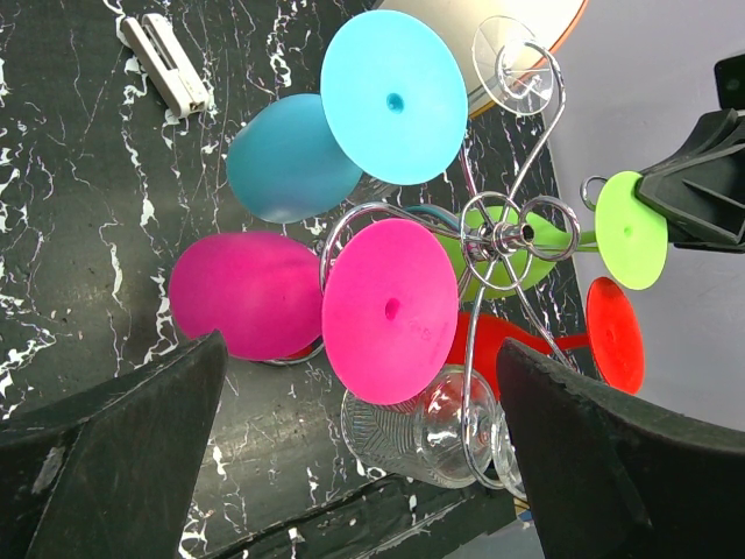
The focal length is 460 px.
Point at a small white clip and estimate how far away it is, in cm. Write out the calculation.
Pixel: (158, 51)
Endpoints: (148, 73), (184, 53)
Span in the image = sqrt((184 - 148)^2 + (73 - 53)^2) = 41 px
True span: about 4.3 cm
Distance = focal length * true span / span in the image = 460 * 4.3 / 41 = 48.2 cm
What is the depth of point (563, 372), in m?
0.107
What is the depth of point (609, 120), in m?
0.813
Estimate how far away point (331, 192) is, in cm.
27.3
